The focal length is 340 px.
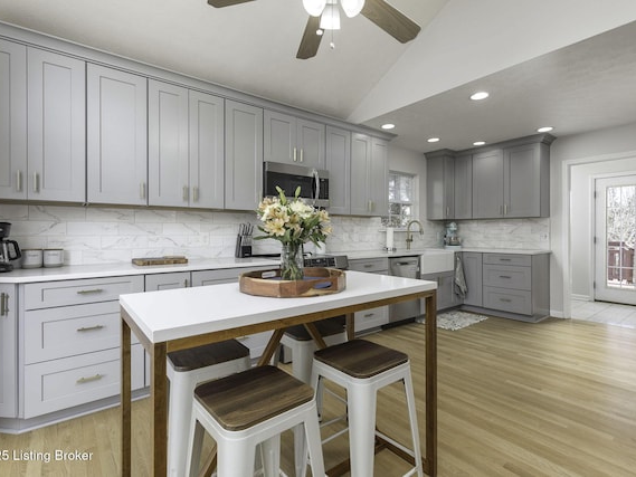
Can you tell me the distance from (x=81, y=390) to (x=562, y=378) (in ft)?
11.5

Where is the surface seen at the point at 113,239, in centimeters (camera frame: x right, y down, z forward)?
(-168, 1, 283)

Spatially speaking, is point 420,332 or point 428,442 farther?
point 420,332

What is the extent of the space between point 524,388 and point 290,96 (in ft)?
11.0

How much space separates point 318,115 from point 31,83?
2372 mm

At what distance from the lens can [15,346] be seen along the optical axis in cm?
201

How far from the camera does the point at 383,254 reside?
160 inches

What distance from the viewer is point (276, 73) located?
320cm

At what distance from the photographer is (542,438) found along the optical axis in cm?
189

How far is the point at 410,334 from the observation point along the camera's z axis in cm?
381

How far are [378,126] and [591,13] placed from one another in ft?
7.32

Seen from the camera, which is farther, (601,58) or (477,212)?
(477,212)

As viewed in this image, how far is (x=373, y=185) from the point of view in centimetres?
429

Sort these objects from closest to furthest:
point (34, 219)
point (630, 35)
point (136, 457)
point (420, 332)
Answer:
point (136, 457)
point (630, 35)
point (34, 219)
point (420, 332)

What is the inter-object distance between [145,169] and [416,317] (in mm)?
3497

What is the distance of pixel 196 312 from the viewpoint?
1.12m

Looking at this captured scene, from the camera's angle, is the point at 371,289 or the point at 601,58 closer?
the point at 371,289

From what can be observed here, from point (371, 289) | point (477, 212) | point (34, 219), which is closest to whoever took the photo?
point (371, 289)

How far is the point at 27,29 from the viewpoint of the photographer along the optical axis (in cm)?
220

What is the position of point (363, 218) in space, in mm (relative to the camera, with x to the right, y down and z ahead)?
(633, -276, 4631)

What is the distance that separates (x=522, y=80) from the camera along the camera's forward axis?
280 centimetres

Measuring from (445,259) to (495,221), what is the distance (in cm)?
120

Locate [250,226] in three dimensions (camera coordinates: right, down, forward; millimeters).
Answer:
(-685, -127, 3497)
